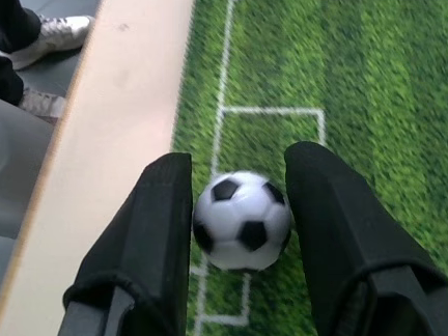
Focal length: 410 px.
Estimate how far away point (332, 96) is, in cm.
12.3
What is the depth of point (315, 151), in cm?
8.8
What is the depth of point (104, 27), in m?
0.15
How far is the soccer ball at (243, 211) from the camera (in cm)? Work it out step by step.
Real span ≈ 2.1 cm
Endpoints: (243, 170), (243, 270)
Span in pixels = 270 - 170 = 100 px
Depth = focal length * real span / span in pixels = 410 * 2.1 / 100 = 8.6 cm
